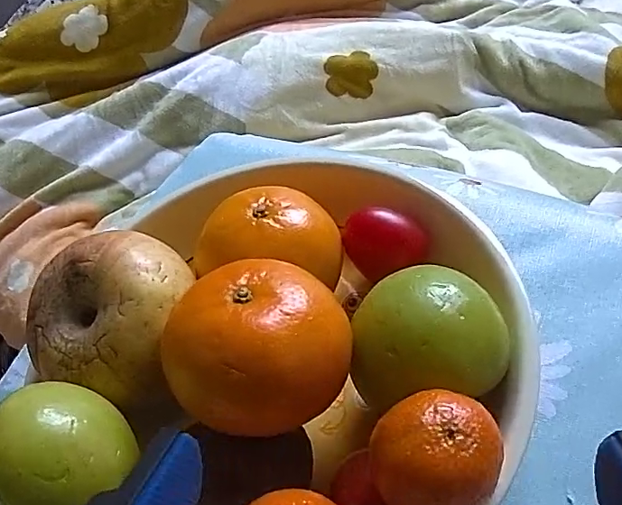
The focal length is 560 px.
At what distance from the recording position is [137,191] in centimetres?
65.7

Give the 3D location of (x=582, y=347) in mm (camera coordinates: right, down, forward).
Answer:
(106, 37, 197)

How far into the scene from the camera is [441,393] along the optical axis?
142mm

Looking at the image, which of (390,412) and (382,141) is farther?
(382,141)

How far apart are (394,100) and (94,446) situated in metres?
0.551

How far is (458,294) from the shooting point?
0.166 m

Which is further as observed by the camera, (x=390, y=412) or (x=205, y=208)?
(x=205, y=208)

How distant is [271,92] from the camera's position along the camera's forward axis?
2.113 feet

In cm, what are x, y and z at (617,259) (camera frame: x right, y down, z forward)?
(13.5, 0.1, 21.9)

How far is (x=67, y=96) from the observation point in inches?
29.97

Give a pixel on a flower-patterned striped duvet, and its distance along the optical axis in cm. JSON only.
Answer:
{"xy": [482, 61], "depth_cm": 59.8}

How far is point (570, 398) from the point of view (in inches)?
7.30

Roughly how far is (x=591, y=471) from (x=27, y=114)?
2.707 ft

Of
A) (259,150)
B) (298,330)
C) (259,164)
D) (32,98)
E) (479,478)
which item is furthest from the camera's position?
(32,98)

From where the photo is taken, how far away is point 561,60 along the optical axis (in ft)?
1.838

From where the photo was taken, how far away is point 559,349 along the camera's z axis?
0.199 metres

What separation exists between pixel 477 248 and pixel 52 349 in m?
0.159

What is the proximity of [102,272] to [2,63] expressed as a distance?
754mm
